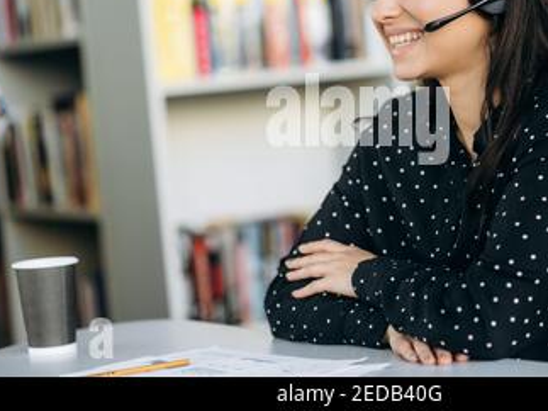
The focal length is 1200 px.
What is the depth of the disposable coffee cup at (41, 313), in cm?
132.9
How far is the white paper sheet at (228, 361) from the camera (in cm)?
119.9
